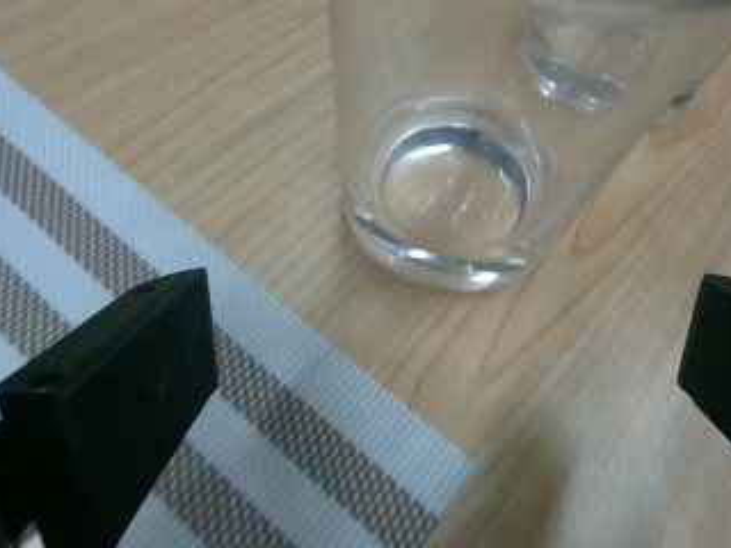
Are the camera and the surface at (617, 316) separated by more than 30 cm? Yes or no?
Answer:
no
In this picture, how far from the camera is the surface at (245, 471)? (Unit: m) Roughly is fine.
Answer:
0.11 m.
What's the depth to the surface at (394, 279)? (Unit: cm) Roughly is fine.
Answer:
14 cm, roughly.
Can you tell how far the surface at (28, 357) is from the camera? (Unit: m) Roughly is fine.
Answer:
Depth: 0.12 m.
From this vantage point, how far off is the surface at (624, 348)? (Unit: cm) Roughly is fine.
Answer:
Maybe 13 cm.
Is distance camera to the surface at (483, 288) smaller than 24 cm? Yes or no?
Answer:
yes
